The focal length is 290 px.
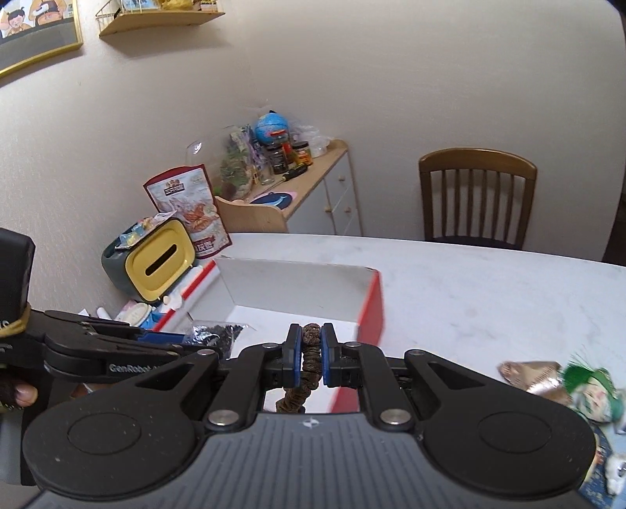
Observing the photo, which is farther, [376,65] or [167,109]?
[376,65]

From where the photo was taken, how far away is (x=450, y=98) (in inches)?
33.70

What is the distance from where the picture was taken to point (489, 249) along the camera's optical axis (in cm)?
49.9

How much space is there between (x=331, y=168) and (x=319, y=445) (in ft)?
3.331

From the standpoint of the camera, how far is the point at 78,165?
1.675ft

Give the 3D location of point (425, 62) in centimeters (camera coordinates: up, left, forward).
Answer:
(70.9, -41.2, 81.0)

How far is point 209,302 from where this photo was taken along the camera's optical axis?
46.7 centimetres

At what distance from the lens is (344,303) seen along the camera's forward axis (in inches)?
16.71

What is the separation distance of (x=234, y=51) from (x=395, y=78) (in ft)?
2.124

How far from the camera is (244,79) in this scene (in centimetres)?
102.1

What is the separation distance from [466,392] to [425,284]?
442 millimetres

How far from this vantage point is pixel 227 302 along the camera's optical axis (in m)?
0.516

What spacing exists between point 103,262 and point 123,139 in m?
0.333

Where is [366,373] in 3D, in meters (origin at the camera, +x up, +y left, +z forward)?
(-0.032, -0.016, 0.078)

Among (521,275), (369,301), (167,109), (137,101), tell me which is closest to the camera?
(369,301)

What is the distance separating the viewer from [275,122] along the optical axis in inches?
42.10

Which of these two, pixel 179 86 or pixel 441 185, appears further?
pixel 441 185

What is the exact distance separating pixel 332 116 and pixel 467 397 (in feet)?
3.918

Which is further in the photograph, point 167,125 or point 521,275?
point 167,125

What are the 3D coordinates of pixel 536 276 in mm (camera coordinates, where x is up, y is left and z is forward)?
(-26, -407, 410)

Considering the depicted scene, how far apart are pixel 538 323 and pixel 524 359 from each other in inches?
3.01

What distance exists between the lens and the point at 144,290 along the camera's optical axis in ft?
1.796

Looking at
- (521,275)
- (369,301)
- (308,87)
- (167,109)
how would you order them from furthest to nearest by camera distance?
(308,87), (167,109), (521,275), (369,301)
